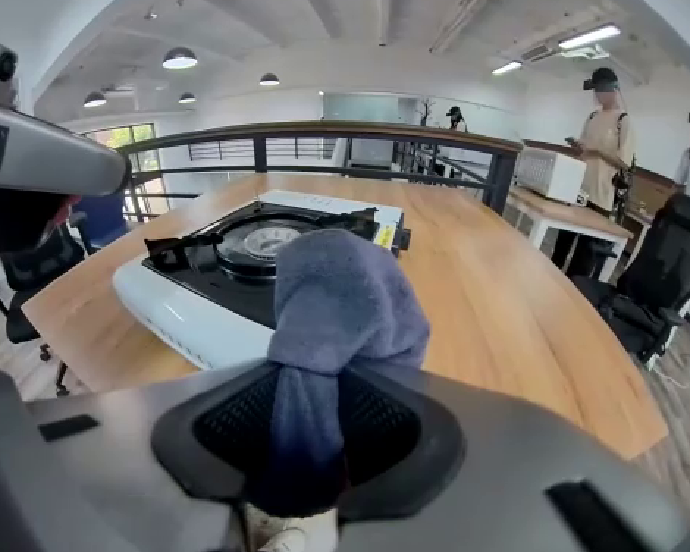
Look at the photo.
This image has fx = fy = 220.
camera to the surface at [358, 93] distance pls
474.8 centimetres.
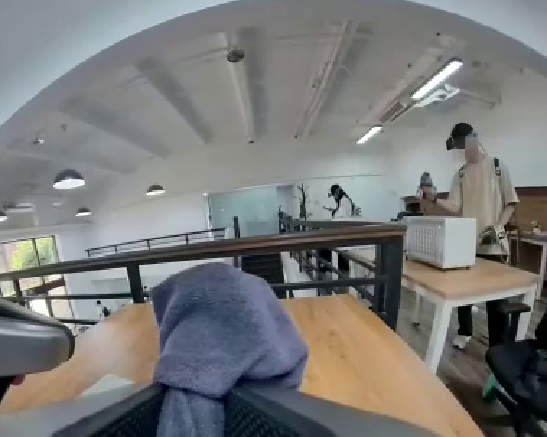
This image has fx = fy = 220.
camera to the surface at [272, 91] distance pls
427.9 centimetres.
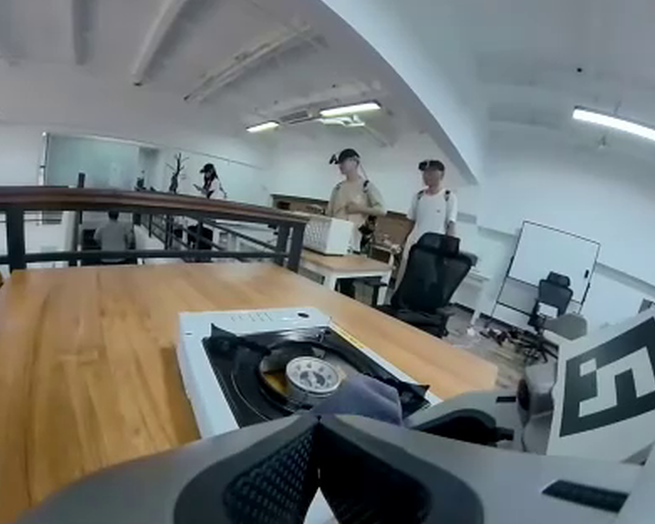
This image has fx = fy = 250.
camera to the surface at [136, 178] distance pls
513.7 centimetres.
